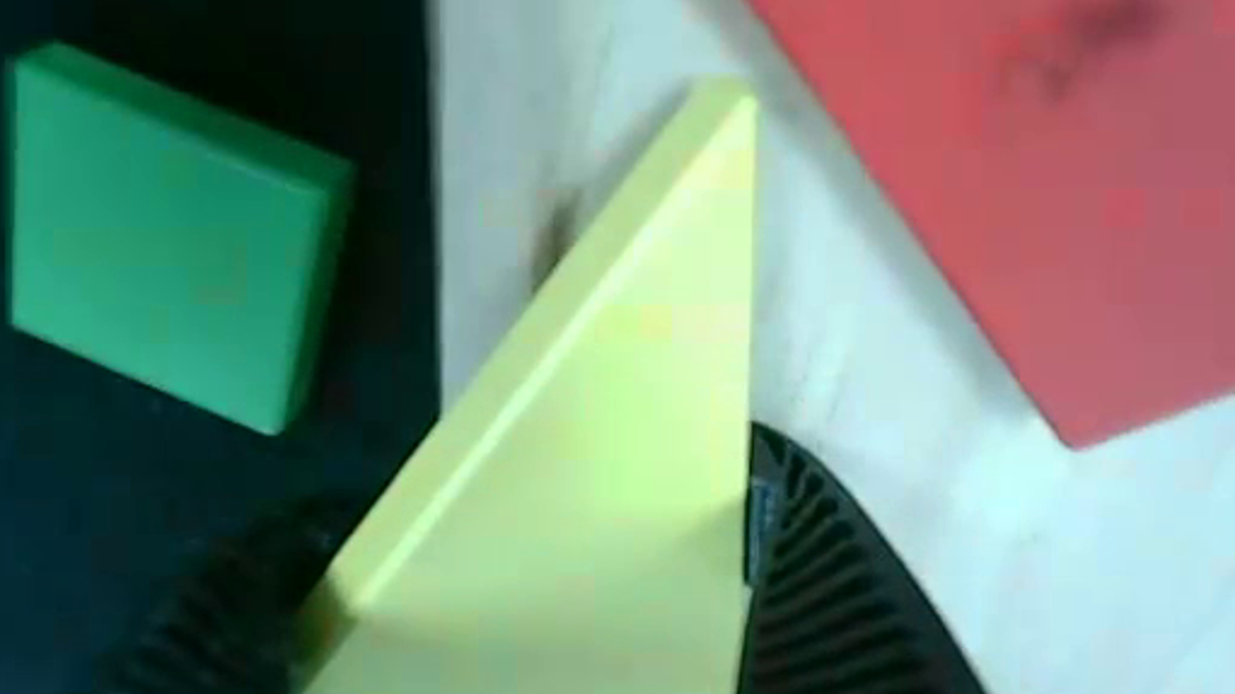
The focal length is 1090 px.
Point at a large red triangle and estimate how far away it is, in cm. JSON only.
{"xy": [1064, 129], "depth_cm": 9.0}
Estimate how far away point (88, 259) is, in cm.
12.2
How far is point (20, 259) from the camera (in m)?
0.124
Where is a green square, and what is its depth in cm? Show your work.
Pixel: (167, 235)
Opposite edges: (7, 173), (326, 306)
Apparent size = sqrt((326 - 7)^2 + (306 - 173)^2) = 346 px
Physical size: about 3.6 cm
Distance = focal length * physical size / apparent size = 1090 * 3.6 / 346 = 11.3 cm
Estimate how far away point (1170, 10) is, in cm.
8.3
